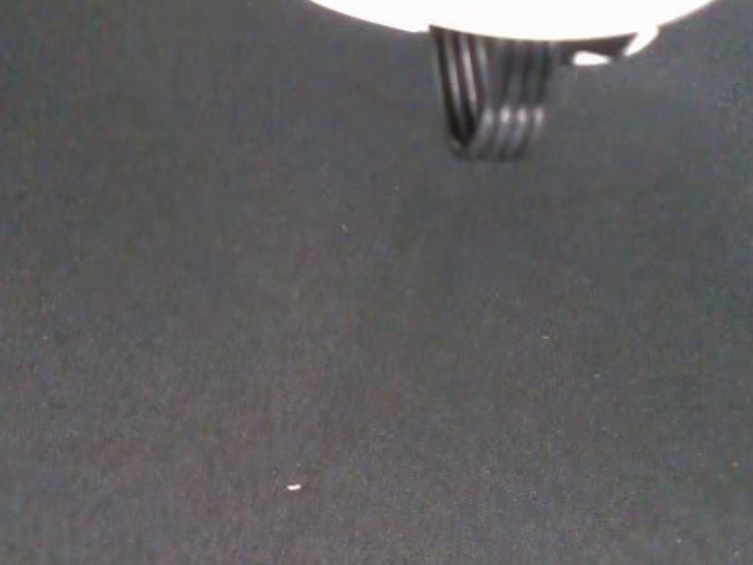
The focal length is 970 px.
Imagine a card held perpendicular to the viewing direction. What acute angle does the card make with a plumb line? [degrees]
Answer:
87
